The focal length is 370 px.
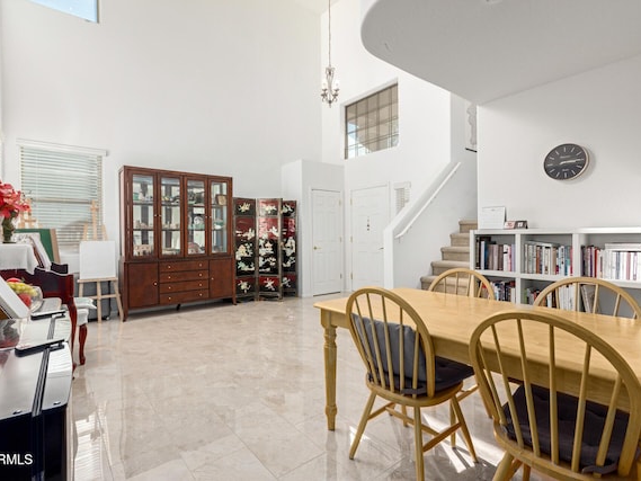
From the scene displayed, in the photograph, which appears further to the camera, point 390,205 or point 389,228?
point 390,205

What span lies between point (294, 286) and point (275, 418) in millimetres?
4183

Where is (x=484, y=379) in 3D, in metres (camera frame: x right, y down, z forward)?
(0.58, 0.49, 1.31)

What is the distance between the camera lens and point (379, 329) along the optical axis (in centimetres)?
169

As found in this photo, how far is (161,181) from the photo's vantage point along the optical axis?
5116 mm

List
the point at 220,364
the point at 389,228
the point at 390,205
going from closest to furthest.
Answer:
1. the point at 220,364
2. the point at 389,228
3. the point at 390,205

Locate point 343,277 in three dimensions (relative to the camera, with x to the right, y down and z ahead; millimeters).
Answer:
(434, 721, 7112)

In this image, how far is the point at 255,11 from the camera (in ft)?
21.7

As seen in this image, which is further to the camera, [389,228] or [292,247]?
[292,247]

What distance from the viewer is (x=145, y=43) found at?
538cm

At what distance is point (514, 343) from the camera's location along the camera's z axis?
137 cm

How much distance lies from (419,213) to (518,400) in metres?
3.50

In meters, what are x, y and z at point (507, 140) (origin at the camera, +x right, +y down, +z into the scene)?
(1.81, -0.97, 3.58)

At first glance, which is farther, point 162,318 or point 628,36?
point 162,318

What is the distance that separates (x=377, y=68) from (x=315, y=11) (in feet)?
6.98

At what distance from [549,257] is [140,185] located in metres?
4.86

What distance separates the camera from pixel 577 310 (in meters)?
2.03

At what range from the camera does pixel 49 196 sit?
183 inches

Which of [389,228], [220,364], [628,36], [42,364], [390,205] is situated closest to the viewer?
[42,364]

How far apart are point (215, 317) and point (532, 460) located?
4.42 metres

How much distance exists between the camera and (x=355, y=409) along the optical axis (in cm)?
240

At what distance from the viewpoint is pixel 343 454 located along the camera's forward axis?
190 centimetres

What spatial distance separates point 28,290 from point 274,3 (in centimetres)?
686
